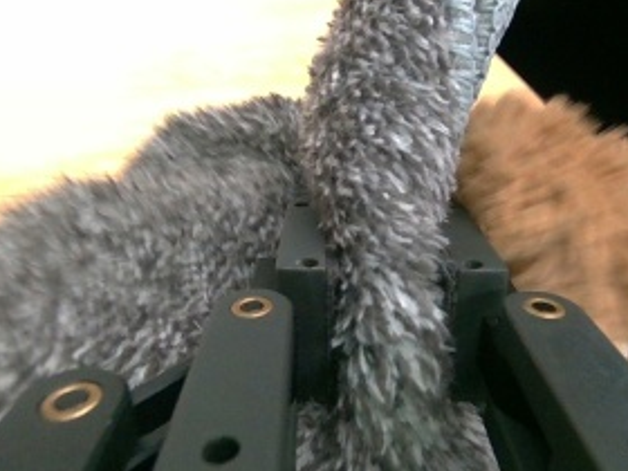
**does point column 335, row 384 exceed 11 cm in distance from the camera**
no

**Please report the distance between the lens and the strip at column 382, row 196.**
That's 8.6 cm.

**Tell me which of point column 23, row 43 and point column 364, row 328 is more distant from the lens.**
Point column 23, row 43 is further away.

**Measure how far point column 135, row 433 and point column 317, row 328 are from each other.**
That's roughly 3.2 cm.

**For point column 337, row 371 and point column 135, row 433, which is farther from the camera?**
That would be point column 337, row 371.

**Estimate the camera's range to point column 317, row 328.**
Somewhere near 8.3 cm.

